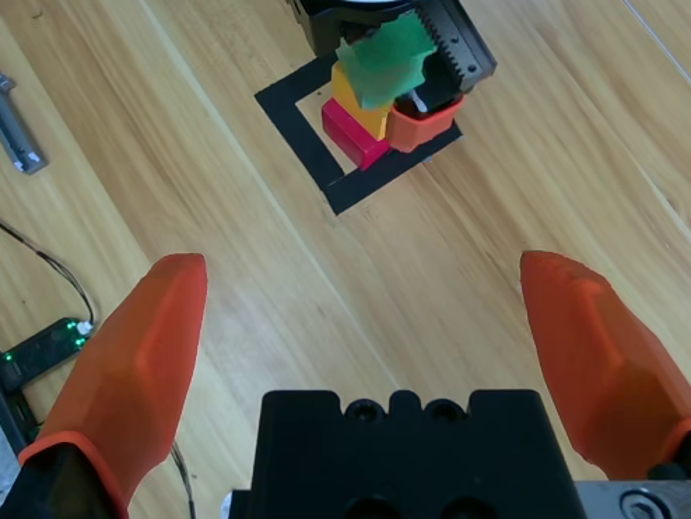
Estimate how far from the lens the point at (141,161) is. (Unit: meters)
~0.366 meters
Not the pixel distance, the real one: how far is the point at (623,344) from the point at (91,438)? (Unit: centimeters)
~9.4 centimeters
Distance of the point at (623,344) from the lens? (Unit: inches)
~4.1 inches
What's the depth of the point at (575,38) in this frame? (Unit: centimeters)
~37.7 centimeters
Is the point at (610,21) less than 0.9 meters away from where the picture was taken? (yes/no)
Yes
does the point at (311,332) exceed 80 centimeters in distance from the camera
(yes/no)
No
